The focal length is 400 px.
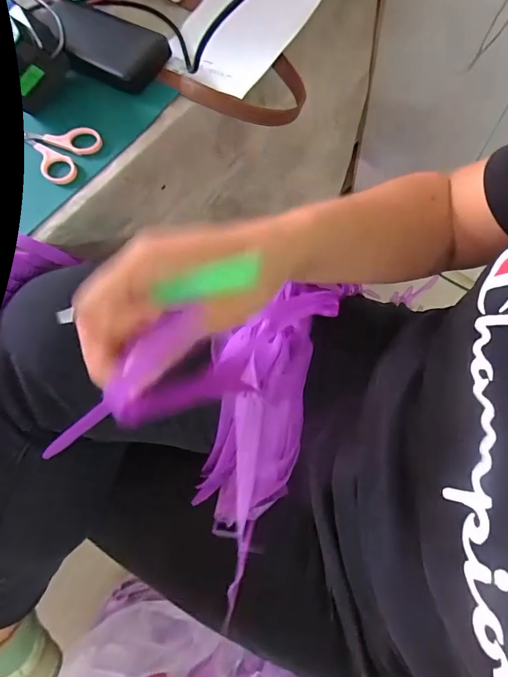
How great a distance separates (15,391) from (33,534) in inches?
7.12

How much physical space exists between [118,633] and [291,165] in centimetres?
86.1

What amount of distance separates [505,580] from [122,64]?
0.51 meters

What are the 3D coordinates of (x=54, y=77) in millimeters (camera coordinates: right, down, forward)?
(-198, -263, 393)

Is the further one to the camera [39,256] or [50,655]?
[50,655]

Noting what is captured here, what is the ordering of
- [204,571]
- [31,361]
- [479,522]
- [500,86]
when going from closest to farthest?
[479,522]
[31,361]
[204,571]
[500,86]

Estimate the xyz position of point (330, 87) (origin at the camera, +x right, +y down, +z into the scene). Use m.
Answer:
(0.127, -0.421, 0.602)

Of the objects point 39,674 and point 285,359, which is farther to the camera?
point 39,674

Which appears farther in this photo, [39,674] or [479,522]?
[39,674]

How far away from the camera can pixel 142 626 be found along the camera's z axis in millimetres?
835

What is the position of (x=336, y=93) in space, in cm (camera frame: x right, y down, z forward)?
(14.0, -42.1, 62.0)

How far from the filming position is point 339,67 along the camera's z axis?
0.58 m

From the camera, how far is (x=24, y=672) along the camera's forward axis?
1.843ft

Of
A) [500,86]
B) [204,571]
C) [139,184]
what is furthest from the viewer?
[500,86]

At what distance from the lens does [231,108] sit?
15.55 inches

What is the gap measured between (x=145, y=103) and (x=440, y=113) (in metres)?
0.53

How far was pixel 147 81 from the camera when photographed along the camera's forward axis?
0.40 meters

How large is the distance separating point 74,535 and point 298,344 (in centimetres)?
30.8

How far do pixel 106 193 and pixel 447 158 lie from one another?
646mm

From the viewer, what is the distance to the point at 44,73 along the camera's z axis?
387mm

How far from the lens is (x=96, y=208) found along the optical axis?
39.7 cm

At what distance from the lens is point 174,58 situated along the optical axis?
422 mm

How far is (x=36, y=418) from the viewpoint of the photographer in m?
0.37
